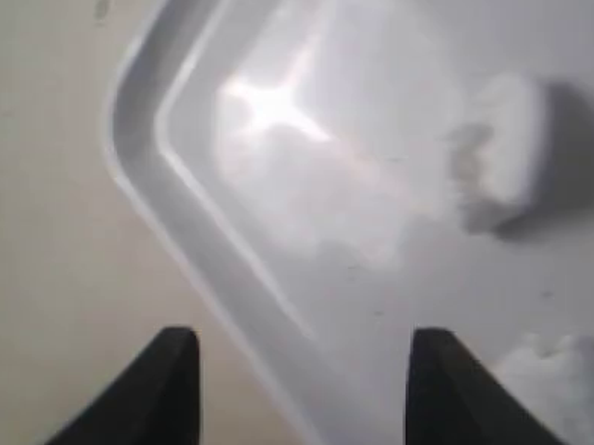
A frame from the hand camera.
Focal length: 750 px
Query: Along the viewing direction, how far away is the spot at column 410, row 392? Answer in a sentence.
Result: It's 115 millimeters away.
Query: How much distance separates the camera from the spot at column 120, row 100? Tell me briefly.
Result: Close to 255 millimeters.
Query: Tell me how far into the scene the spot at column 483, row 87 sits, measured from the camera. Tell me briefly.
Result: Approximately 182 millimeters.
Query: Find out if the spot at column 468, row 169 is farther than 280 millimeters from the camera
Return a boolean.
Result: false
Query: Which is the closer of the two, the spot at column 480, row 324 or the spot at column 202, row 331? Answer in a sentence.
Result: The closer one is the spot at column 480, row 324.
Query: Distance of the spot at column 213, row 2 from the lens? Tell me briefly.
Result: Depth: 236 millimeters.
